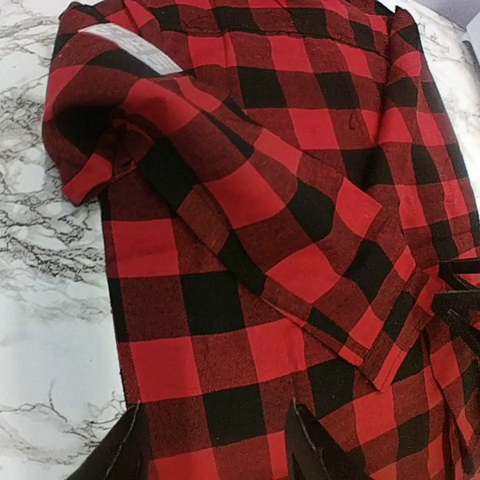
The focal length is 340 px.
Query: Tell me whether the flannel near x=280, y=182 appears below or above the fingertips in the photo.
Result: In the photo, the flannel near x=280, y=182 is above the fingertips.
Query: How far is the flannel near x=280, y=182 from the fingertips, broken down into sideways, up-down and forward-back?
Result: 3.7 cm right, 4.1 cm up and 12.6 cm forward, relative to the hand.
